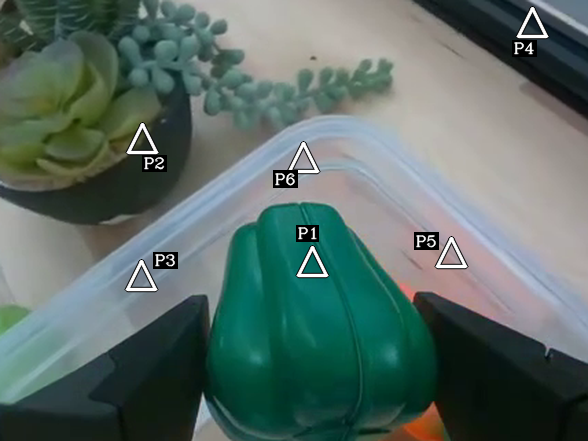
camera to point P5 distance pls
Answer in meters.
Roughly 0.194 m

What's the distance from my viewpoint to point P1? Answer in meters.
Roughly 0.091 m

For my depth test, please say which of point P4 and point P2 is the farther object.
Point P4

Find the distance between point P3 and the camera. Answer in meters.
Roughly 0.142 m

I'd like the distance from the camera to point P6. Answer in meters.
Roughly 0.151 m

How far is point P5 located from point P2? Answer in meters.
Roughly 0.136 m

